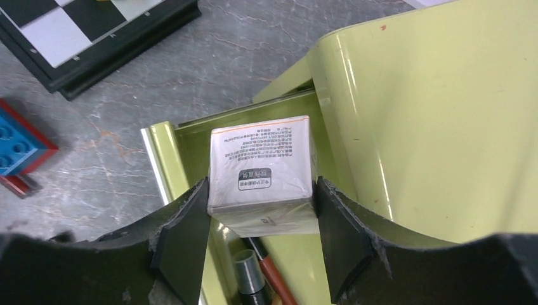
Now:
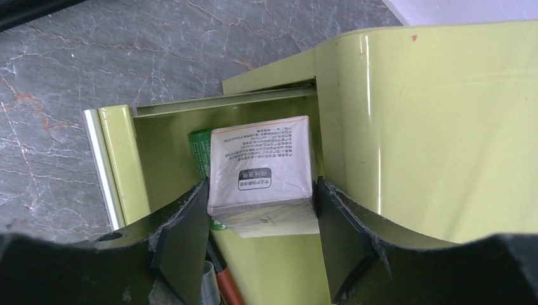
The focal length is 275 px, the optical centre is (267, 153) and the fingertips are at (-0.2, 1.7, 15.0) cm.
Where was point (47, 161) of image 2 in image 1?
[124, 181]
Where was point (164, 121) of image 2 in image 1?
[201, 134]
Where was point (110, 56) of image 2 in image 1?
[161, 93]
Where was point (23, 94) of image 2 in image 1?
[104, 131]
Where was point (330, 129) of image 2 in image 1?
[332, 127]
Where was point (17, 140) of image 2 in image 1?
[103, 167]
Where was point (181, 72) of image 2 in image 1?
[216, 96]
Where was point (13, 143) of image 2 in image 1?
[101, 169]
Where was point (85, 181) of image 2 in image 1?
[152, 194]
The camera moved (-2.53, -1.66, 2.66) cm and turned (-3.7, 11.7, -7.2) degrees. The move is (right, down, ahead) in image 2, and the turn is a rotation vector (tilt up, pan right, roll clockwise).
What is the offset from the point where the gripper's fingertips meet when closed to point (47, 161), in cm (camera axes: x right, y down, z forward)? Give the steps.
Same point in image 1: (124, 181)
Lens distortion: small
Without the rotation = (124, 181) rotated by (3.7, -11.7, 7.2) degrees = (42, 141)
Parallax in y = 141 - 161 = -20 px
Pixels from centre = 141 - 153 = -12 px
Depth = (focal length * move down - pixels from centre * move ahead) / parallax = (275 * (-1.66) - (-12) * 2.66) / (-20) = (-456.5 - (-31.92)) / (-20) = -424.58 / (-20) = 21.2 cm
Right of the camera: about -17.2 cm
Down from the camera: about 0.6 cm
From the fingertips = (right, down, depth) - fingertips = (-17.2, 0.6, 21.2) - (-0.2, 1.7, 15.0) = (-17.0, -1.1, 6.2) cm
Would closing now pinch that exact spot? no
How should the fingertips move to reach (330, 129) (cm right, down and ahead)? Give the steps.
Same point in image 1: (332, 127)
Lens distortion: small
Without the rotation = (332, 127) rotated by (3.7, -11.7, 7.2) degrees = (279, 115)
Parallax in x = 279 - 330 = -51 px
Pixels from centre = 279 - 267 = 12 px
Depth = (focal length * move right - pixels from centre * move ahead) / parallax = (275 * (-2.53) - 12 * 2.66) / (-51) = (-695.75 - 31.92) / (-51) = -727.67 / (-51) = 14.3 cm
Right of the camera = (x - centre x) * depth / focal length = (330 - 267) * 14.3 / 275 = 3.3 cm
Down from the camera = (y - centre y) * depth / focal length = (129 - 153) * 14.3 / 275 = -1.2 cm
From the fingertips = (right, down, depth) - fingertips = (3.3, -1.2, 14.3) - (-0.2, 1.7, 15.0) = (3.5, -2.9, -0.7) cm
Would closing now pinch that exact spot? no
